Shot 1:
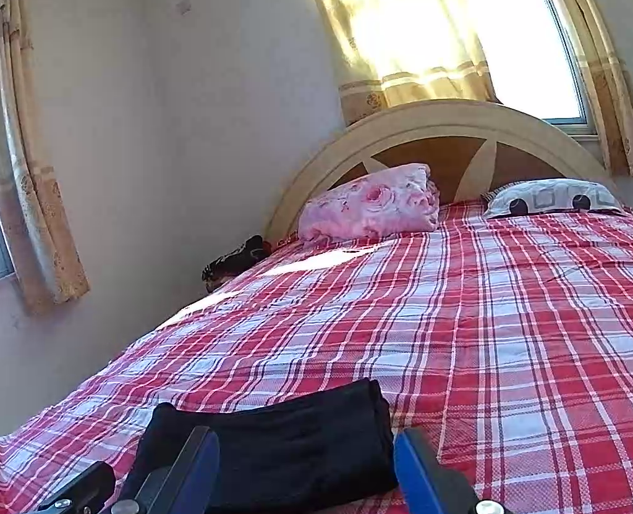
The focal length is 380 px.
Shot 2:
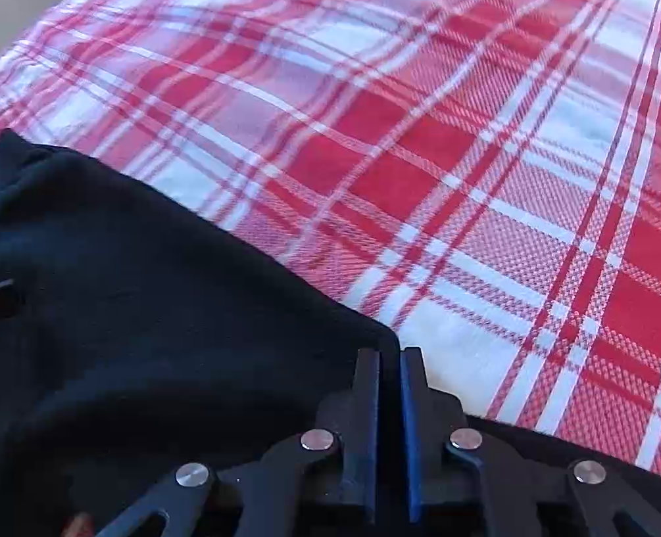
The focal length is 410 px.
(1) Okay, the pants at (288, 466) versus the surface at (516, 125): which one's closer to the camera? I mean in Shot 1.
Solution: The pants at (288, 466) sits closer.
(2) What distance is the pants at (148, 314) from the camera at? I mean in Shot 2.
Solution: I'd say 0.5 ft.
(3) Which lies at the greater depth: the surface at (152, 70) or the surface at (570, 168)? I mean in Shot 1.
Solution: The more distant is the surface at (152, 70).
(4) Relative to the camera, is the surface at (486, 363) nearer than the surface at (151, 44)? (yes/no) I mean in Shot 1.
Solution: Yes
